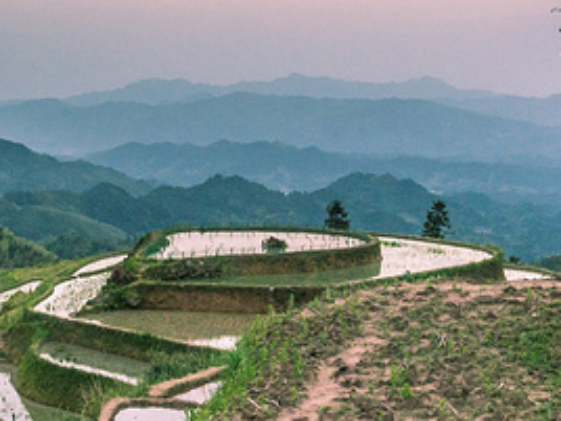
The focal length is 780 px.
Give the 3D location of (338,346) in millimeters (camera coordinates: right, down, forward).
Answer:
(1037, 2377, 14472)

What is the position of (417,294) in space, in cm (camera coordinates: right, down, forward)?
(299, 177, 1744)

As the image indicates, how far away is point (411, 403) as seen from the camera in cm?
1152

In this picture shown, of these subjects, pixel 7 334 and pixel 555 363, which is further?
pixel 7 334

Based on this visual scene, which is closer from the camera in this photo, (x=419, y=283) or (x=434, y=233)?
(x=419, y=283)

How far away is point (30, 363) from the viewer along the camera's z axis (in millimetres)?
21096

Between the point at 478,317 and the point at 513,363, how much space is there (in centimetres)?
244

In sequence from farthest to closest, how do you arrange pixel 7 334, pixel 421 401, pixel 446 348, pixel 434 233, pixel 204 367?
pixel 434 233 > pixel 7 334 > pixel 204 367 > pixel 446 348 > pixel 421 401

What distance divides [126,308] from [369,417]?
52.1ft

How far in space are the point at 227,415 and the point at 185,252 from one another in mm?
18731

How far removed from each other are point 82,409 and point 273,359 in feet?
21.7

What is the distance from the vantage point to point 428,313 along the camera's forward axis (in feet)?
51.9

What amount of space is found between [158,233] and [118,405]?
68.7 feet

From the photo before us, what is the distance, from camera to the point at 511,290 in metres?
17.2

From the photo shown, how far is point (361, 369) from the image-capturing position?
43.1 ft

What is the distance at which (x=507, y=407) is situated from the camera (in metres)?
11.1

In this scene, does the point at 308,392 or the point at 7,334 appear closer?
the point at 308,392

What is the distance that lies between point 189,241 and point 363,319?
1753cm

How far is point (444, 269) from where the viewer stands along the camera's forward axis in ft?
83.9

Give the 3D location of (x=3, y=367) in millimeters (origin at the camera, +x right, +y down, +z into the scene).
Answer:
(-7877, 4371, 23363)

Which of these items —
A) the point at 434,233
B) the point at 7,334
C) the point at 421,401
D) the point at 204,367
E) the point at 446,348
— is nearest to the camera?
the point at 421,401

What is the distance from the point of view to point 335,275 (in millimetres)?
27418

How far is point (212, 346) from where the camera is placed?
20.2m
